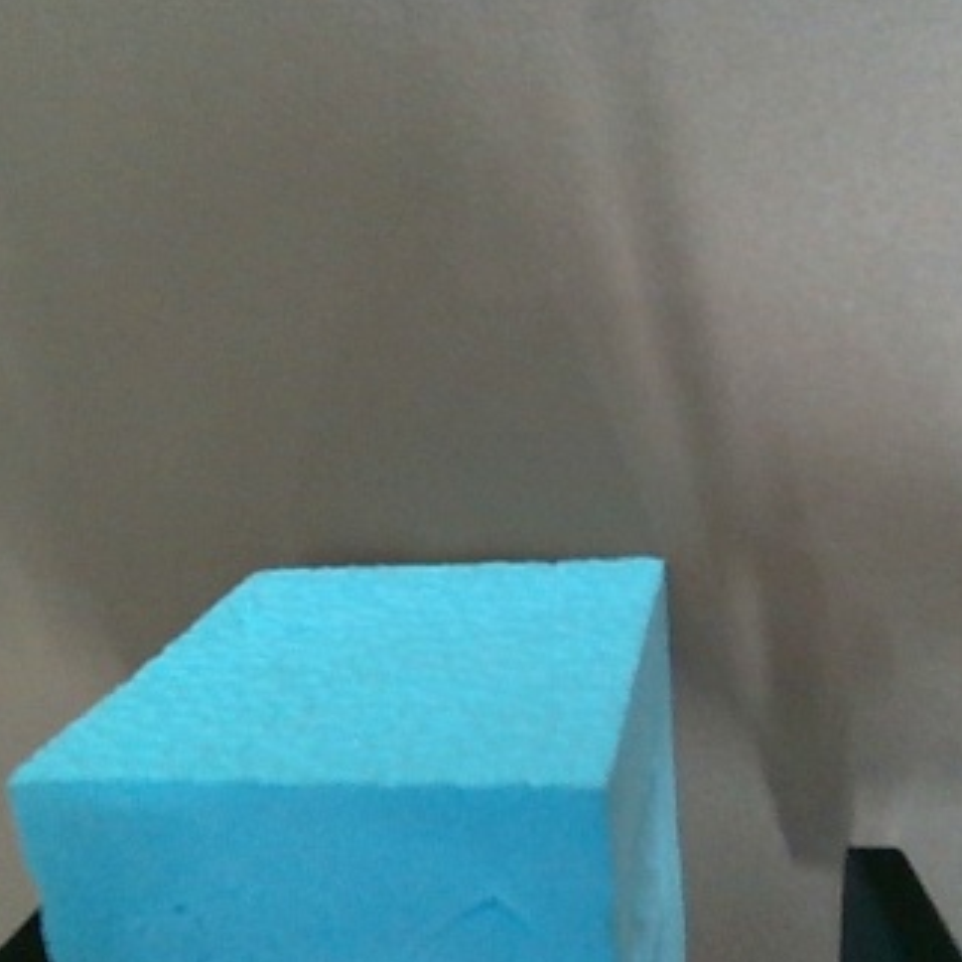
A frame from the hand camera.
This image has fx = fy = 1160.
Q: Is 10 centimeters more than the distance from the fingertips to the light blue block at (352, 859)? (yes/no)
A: Yes
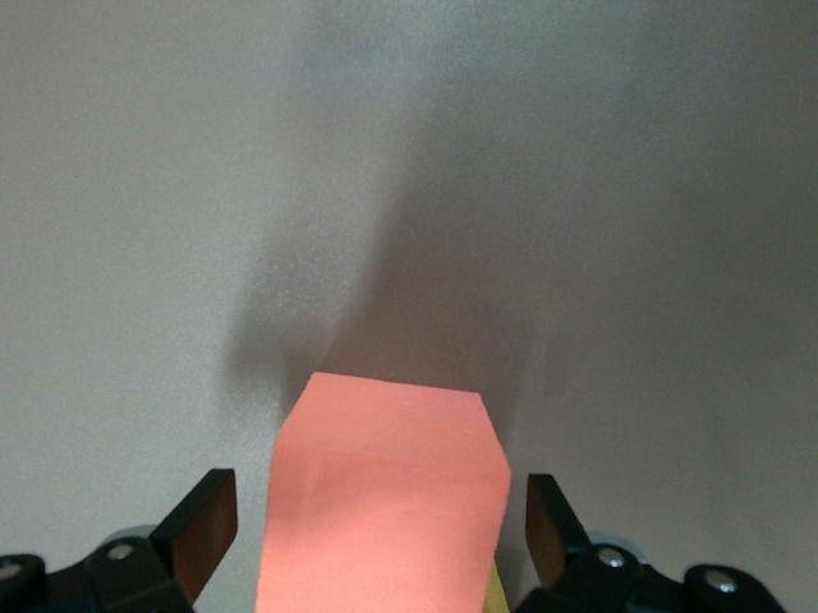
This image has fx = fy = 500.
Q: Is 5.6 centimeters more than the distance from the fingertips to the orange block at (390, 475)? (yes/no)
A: Yes
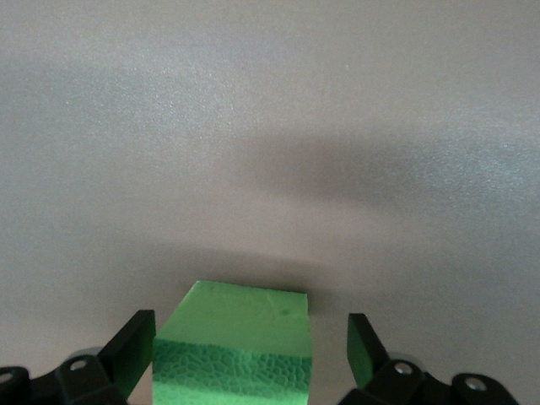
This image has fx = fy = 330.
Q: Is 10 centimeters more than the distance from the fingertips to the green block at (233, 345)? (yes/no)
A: Yes
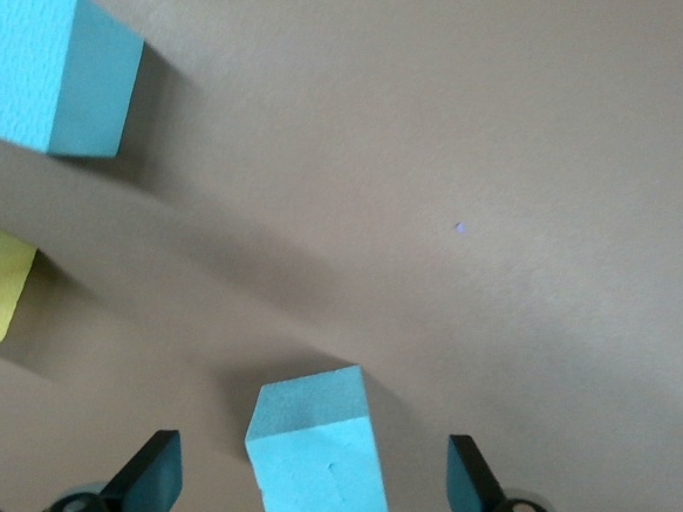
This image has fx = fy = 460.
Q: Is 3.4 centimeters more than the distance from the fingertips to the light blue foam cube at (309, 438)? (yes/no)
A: No
